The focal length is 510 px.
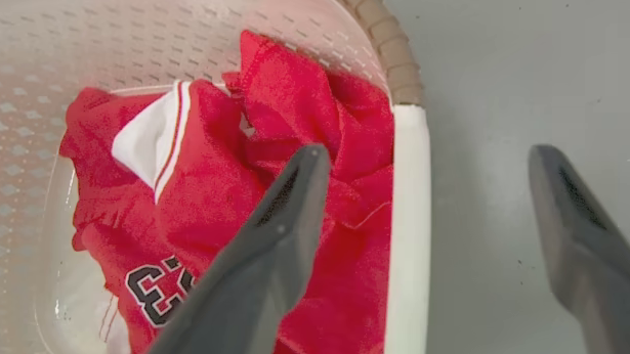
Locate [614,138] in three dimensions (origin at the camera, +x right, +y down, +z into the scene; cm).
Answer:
(17.4, -2.2, 27.0)

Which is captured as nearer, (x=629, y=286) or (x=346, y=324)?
(x=629, y=286)

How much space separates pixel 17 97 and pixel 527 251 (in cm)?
33.7

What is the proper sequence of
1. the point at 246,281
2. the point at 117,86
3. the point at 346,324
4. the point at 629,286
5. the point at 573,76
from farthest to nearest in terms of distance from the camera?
the point at 117,86
the point at 573,76
the point at 346,324
the point at 246,281
the point at 629,286

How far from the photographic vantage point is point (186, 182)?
0.27 metres

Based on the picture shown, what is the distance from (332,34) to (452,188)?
0.13 meters

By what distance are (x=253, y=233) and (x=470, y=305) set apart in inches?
8.90

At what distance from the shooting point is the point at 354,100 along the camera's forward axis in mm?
271

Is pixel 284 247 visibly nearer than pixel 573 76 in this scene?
Yes

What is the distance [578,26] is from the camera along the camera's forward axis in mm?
281

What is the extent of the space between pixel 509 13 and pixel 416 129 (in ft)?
0.59

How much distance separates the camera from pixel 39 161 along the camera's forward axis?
39.1 cm

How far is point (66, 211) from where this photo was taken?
389 mm

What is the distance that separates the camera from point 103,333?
0.35m

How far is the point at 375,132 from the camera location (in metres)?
0.26

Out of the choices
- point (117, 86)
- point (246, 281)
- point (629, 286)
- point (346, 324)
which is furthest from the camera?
point (117, 86)

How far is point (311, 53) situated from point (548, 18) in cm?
15.0

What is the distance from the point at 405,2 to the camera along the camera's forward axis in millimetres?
320

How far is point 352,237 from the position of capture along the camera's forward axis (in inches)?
9.25

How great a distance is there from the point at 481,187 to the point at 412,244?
15.3cm

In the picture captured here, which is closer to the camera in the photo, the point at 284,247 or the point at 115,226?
the point at 284,247

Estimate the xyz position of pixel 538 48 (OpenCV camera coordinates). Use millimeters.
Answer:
(136, -79, 289)

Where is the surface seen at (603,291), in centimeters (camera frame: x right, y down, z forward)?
(4.4, 1.8, 7.3)
